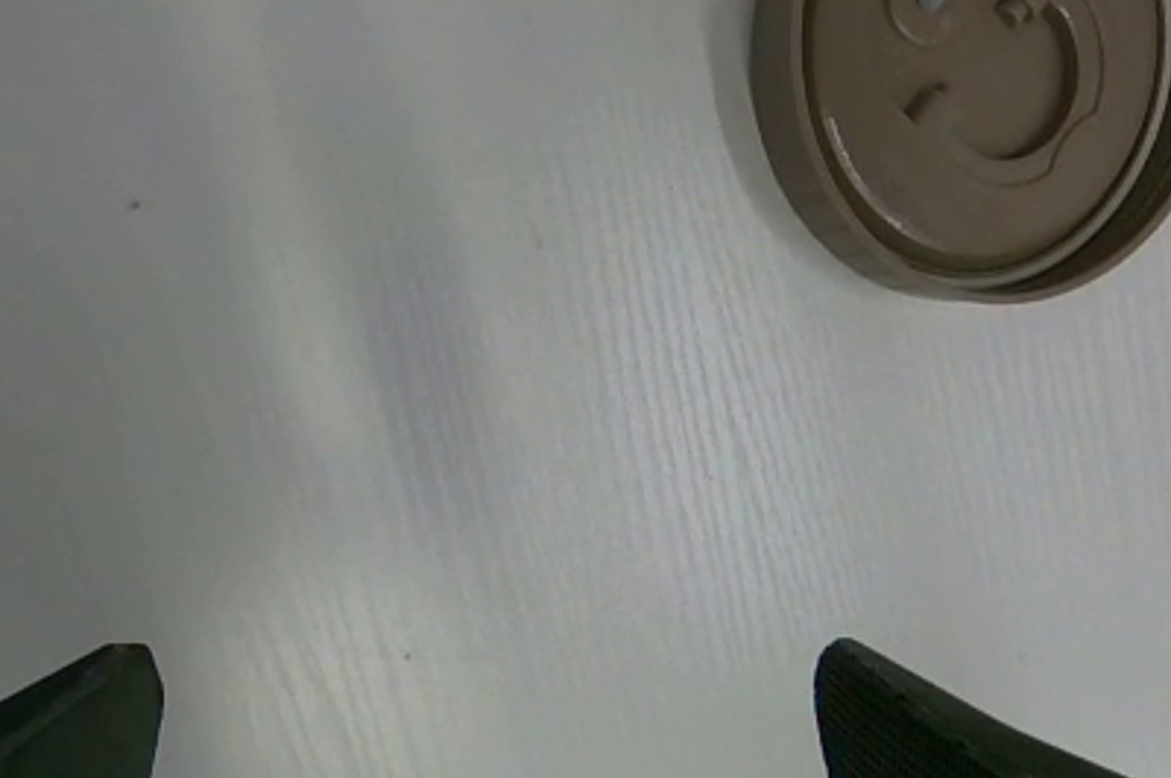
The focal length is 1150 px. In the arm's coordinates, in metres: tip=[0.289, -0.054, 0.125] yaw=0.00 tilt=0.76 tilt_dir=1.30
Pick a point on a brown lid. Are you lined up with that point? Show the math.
Brown lid: pixel (996, 4)
Going straight down, the gripper lands at: (361, 546)
Offset right in the picture ≈ 0.150 m
Offset up in the picture ≈ 0.122 m
Picture right, in the arm's axes = (cos(yaw), sin(yaw)) = (cos(0.00), sin(0.00)) = (1.000, 0.000)
Picture up, in the arm's axes = (-sin(yaw), cos(yaw)) = (0.000, 1.000)
Move = offset right × picture right + offset up × picture up = 0.150 × (1.000, 0.000) + 0.122 × (0.000, 1.000) = (0.150, 0.122) m
Goal = tip + move = (0.289, -0.054) + (0.150, 0.122) = (0.439, 0.068) m
Distance to move = √(0.150² + 0.122²) = 0.193 m
Lined up (within 0.02 m)? 0.193 ≥ 0.02, so no
